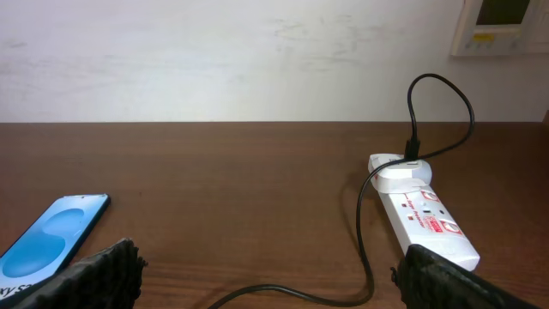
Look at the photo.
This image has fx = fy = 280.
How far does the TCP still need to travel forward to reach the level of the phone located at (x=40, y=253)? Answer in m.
roughly 0.155 metres
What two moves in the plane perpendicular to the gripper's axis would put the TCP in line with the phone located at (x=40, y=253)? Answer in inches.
10.0 inches left, 6.0 inches down
